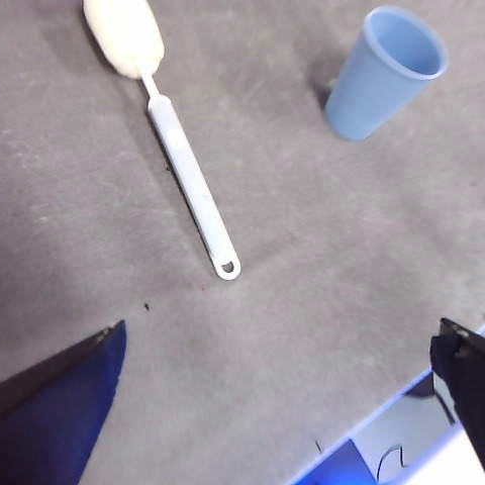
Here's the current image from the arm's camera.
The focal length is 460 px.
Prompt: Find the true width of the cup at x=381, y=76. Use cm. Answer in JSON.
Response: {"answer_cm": 7.0}

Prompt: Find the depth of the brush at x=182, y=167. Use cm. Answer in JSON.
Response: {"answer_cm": 37.4}

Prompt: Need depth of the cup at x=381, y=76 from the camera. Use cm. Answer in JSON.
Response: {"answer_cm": 40.2}

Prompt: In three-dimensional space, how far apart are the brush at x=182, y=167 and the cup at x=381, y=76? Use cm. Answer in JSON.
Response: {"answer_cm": 19.0}

